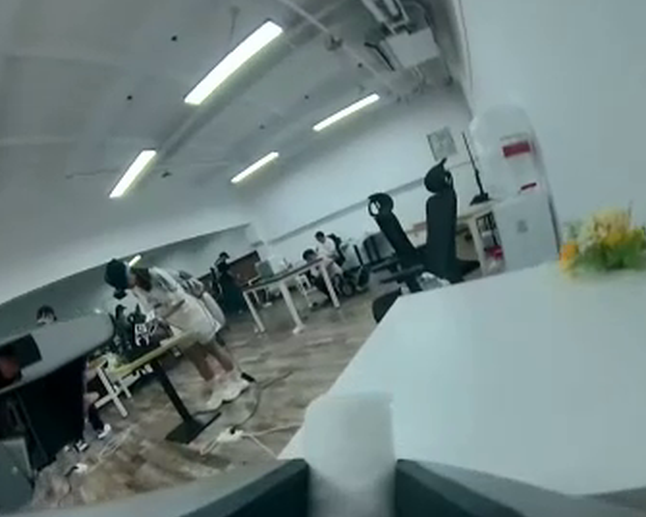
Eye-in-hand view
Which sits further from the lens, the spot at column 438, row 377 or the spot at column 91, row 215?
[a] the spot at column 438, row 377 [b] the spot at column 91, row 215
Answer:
b
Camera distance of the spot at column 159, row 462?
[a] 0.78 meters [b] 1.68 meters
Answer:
b
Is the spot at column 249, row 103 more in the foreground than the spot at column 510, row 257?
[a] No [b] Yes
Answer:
a
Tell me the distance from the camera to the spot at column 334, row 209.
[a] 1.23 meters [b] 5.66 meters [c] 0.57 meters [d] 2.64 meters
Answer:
b
